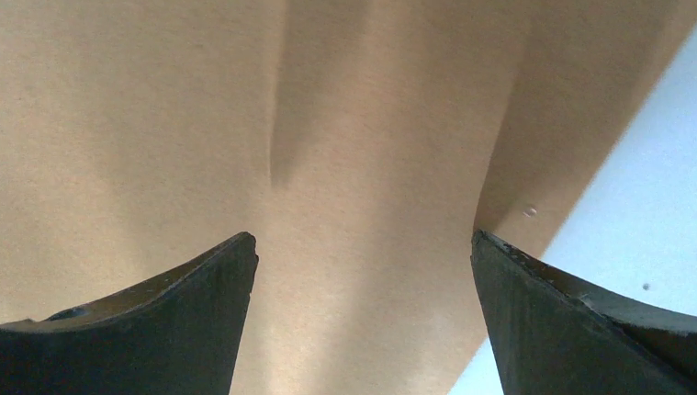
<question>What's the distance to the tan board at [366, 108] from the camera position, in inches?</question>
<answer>It's roughly 5.3 in from the lens.</answer>
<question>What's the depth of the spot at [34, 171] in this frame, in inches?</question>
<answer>The depth is 7.3 in.</answer>
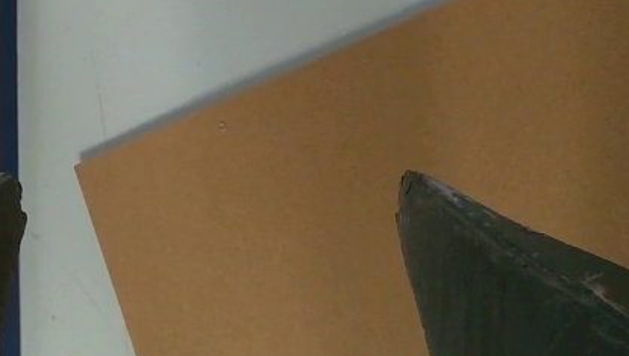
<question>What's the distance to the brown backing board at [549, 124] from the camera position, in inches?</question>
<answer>It's roughly 11.1 in from the lens.</answer>
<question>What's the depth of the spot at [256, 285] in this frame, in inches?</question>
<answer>The depth is 13.2 in.</answer>
